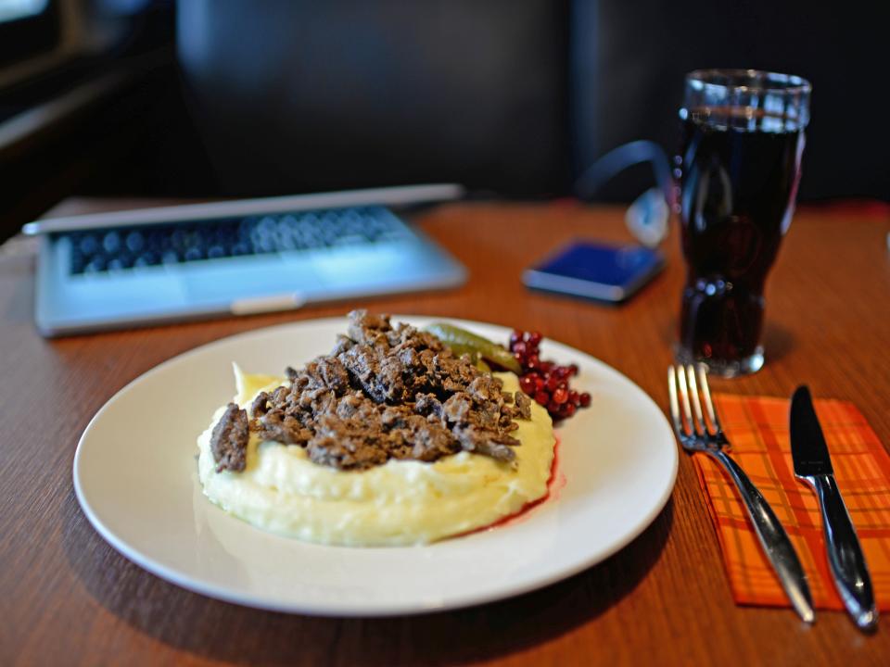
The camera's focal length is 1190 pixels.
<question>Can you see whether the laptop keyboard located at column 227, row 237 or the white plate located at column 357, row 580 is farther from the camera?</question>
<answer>The laptop keyboard.</answer>
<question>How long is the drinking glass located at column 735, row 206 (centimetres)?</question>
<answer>Roughly 17.6 cm.</answer>
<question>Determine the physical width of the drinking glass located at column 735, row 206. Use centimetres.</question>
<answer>Roughly 6.6 cm.</answer>
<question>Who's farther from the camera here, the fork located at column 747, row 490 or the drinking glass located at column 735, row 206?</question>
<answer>The drinking glass.</answer>
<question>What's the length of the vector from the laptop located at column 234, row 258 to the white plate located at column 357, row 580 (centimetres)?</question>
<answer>Roughly 40.6 cm.</answer>
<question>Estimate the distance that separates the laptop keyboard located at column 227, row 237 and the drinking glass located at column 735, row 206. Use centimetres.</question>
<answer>Roughly 39.0 cm.</answer>
